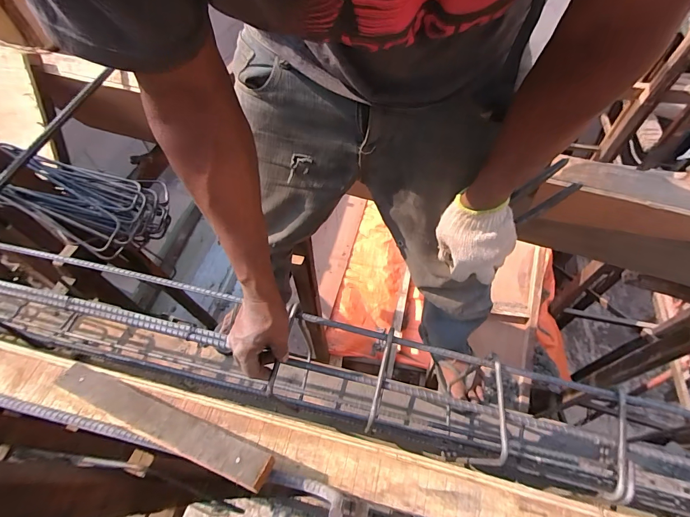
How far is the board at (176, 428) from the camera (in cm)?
45.8
